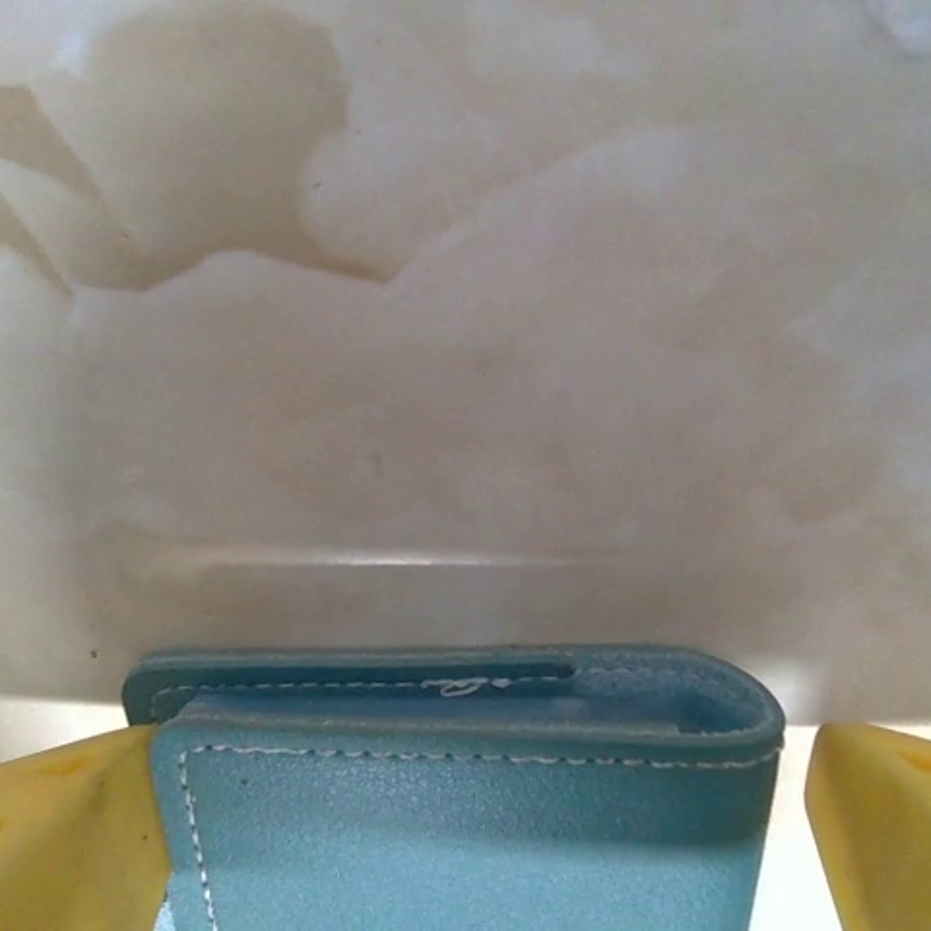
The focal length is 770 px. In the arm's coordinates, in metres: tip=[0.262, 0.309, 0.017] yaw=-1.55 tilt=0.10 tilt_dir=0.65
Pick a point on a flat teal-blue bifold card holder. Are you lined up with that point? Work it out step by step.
Flat teal-blue bifold card holder: pixel (456, 825)
Going straight down, the gripper lands at: (498, 762)
Offset right in the image ≈ -0.005 m
Offset up in the image ≈ -0.001 m
Image right, in the arm's axes = (cos(yaw), sin(yaw)) = (cos(-1.55), sin(-1.55)) = (0.021, -1.000)
Image up, in the arm's axes = (-sin(yaw), cos(yaw)) = (1.000, 0.021)
Move = offset right × image right + offset up × image up = -0.005 × (0.021, -1.000) + (-0.001) × (1.000, 0.021) = (-0.001, 0.005) m
Target = tip + move = (0.262, 0.309) + (-0.001, 0.005) = (0.261, 0.314) m
Distance to move = √((-0.001)² + 0.005²) = 0.005 m
Lined up (within 0.02 m)? 0.005 < 0.02, so yes
